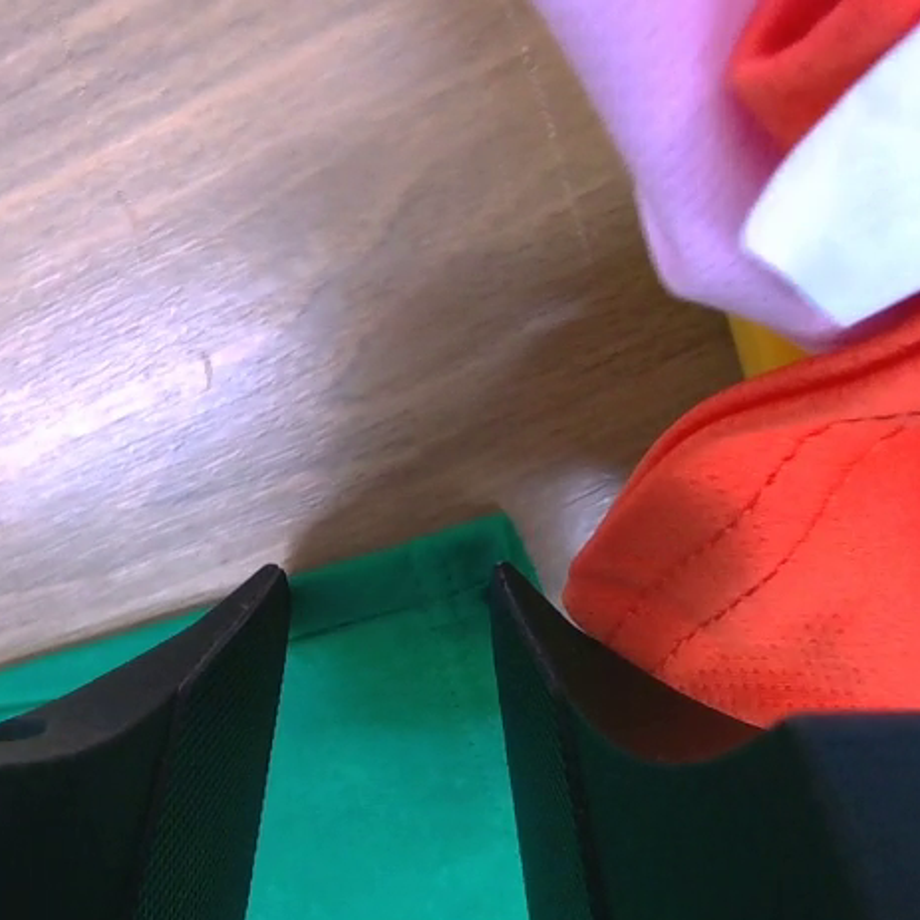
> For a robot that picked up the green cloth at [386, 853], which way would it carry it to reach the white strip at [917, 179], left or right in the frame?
right
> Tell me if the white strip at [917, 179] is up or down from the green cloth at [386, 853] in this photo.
up
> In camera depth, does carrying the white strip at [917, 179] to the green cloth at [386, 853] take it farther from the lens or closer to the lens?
farther
